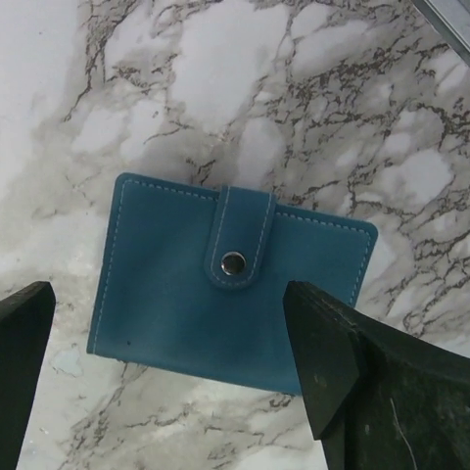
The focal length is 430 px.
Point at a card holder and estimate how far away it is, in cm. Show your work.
Pixel: (211, 249)
Edge pixels: (212, 378), (250, 190)
Size in the image = sqrt((250 - 212)^2 + (378 - 190)^2) = 192 px
Real size ≈ 8.0 cm
Depth = focal length * real size / size in the image = 430 * 8.0 / 192 = 17.9 cm
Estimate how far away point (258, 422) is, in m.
0.197
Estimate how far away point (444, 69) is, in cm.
17.3
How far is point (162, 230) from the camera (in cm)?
16.7
